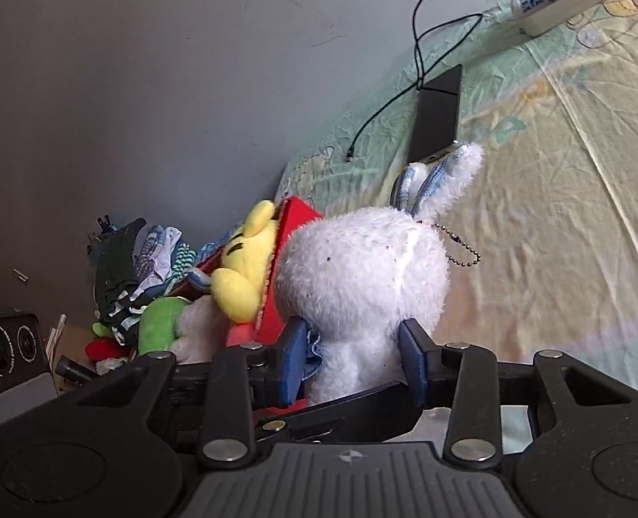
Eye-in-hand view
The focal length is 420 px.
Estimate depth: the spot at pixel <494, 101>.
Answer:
42.1 centimetres.
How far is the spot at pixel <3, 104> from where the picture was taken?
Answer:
83.3 centimetres.
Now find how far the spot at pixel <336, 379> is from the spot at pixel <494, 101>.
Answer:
40.4 centimetres.
